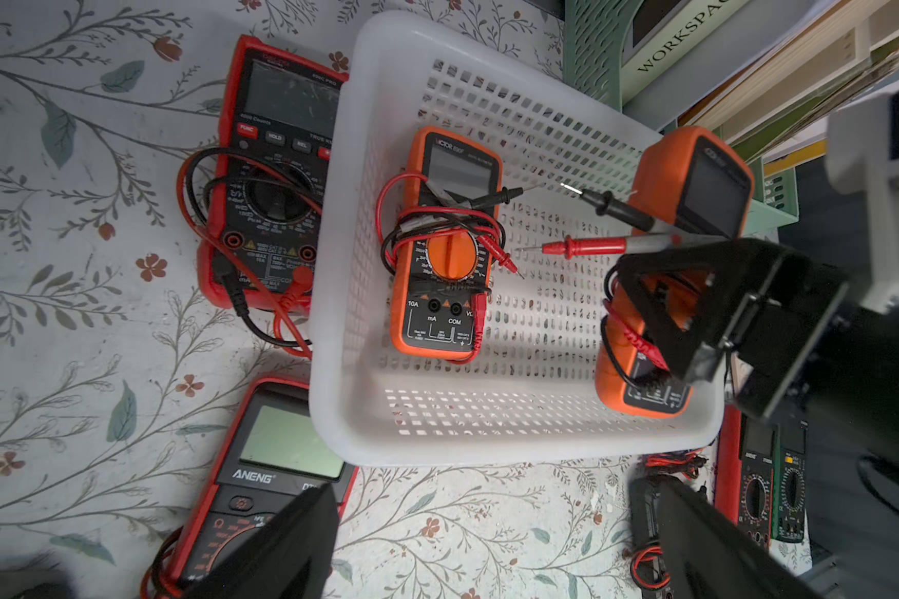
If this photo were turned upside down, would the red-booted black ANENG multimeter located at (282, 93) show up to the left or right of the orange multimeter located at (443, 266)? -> right
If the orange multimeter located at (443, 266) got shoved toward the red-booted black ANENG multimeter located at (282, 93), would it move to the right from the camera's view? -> no
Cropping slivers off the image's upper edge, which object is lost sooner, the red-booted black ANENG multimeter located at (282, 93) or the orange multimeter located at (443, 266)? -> the red-booted black ANENG multimeter
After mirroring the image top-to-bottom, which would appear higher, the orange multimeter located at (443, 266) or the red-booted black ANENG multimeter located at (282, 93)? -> the orange multimeter
